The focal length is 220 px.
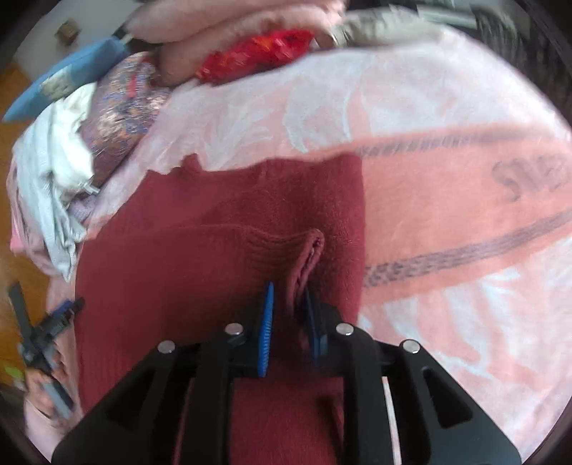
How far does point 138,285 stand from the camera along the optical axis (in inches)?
7.62

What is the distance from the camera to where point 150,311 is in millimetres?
175

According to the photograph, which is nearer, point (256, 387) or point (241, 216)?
point (256, 387)

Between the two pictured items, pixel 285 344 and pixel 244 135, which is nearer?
pixel 285 344

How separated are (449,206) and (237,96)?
0.364 metres

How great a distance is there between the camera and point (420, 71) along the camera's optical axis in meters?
0.206

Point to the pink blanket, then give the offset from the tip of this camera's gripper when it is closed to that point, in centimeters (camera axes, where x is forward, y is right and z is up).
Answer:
[447,322], offset (-2.1, 10.5, -2.1)

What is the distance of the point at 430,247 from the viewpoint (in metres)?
0.131

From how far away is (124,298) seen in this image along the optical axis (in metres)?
0.196

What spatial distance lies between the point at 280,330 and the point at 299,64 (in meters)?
0.414

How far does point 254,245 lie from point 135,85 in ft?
1.799

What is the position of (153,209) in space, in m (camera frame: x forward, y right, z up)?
(0.253, -0.178, 0.034)

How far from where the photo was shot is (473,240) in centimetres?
12.0

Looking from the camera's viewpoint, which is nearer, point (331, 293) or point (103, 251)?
point (331, 293)

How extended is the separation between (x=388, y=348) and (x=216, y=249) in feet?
0.462

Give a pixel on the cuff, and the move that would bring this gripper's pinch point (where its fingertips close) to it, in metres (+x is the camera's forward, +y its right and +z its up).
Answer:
(282, 246), offset (0.015, -0.004, 0.029)

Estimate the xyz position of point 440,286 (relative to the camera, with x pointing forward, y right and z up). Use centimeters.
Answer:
(11.9, 10.4, -3.5)

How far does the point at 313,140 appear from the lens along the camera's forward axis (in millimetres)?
210

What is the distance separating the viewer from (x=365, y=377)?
53mm
